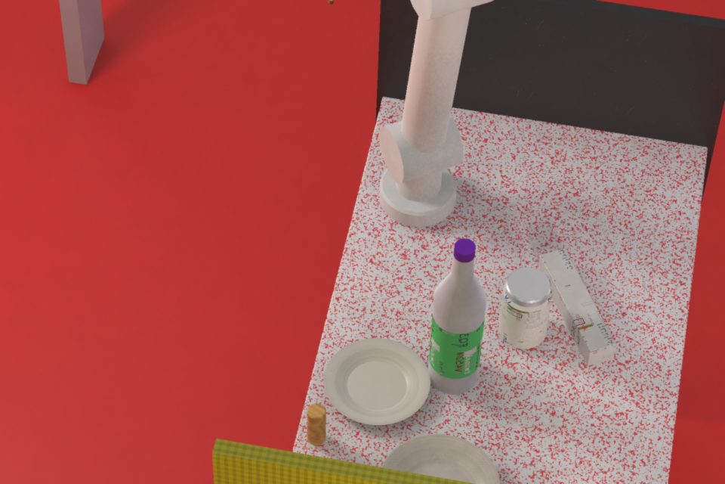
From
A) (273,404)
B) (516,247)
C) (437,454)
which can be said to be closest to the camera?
(437,454)

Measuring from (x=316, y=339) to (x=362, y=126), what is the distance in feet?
1.883

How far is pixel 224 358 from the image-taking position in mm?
4137

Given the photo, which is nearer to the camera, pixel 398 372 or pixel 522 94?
pixel 398 372

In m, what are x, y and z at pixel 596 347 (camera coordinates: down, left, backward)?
(0.157, -0.350, -3.170)

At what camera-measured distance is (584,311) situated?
3.212 m

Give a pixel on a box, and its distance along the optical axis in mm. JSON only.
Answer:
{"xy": [577, 308], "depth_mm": 3216}

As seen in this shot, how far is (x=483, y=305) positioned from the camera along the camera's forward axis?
119.04 inches

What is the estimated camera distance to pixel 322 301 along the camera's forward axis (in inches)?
166.59

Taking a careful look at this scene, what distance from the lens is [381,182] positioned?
3371mm

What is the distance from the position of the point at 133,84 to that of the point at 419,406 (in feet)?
5.532

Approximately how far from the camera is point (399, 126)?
3.261 m

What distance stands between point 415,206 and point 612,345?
39.5 cm

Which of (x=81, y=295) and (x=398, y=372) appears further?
(x=81, y=295)

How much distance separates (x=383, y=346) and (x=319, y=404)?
185 millimetres

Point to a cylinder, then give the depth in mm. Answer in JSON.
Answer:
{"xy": [316, 423], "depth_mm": 3048}

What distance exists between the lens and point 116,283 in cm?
424.7

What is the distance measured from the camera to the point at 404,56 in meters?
3.452

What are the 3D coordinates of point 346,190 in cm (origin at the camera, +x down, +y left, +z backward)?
(-10.8, 3.4, -441.7)
